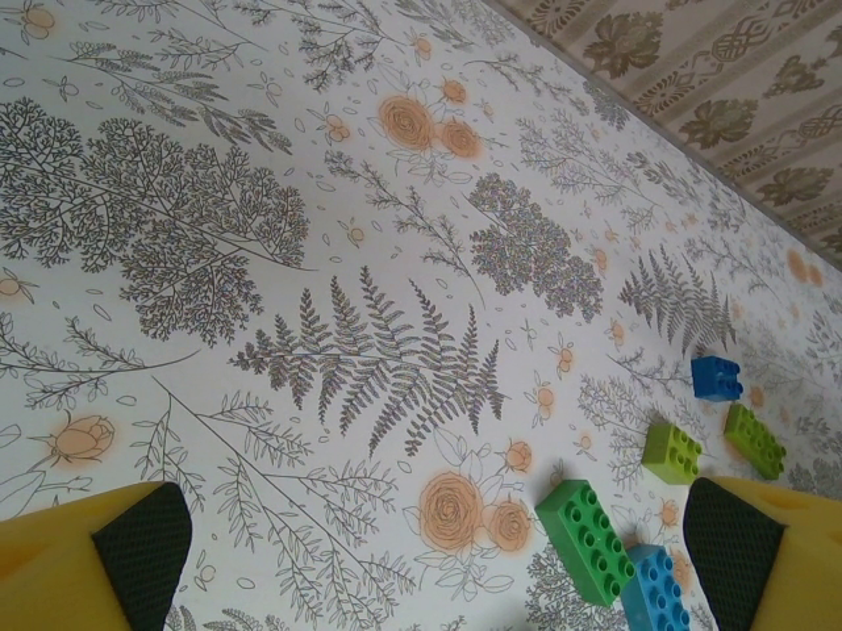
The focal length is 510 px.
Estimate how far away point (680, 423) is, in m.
0.393
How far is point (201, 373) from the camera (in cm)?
22.9
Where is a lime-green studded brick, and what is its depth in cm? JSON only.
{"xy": [671, 452], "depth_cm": 35.0}
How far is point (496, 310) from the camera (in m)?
0.328
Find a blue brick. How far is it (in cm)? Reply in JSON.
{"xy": [715, 373], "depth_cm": 40.3}
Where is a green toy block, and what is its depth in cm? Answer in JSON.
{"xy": [586, 542], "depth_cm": 29.3}
